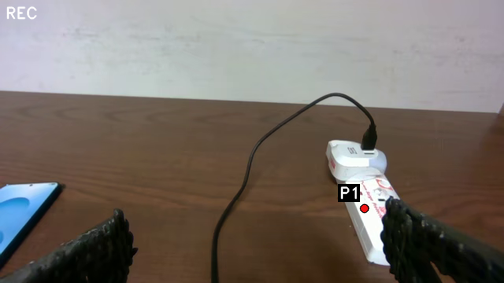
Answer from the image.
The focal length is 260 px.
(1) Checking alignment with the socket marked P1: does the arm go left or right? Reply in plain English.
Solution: Right, as far as I can tell.
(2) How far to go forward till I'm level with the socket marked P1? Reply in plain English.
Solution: Still 16.0 centimeters.
